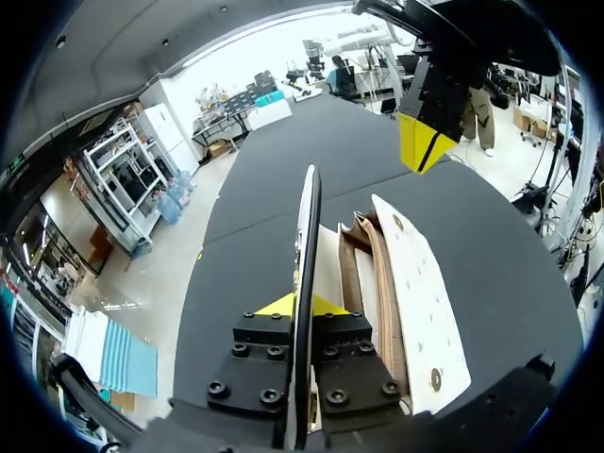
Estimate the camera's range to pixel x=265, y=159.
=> 75.5 cm
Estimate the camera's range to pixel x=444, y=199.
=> 31.1 cm
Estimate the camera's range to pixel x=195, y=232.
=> 220.5 cm
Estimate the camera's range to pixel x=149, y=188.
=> 282.1 cm
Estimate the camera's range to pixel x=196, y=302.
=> 34.5 cm
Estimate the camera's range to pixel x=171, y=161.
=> 354.0 cm
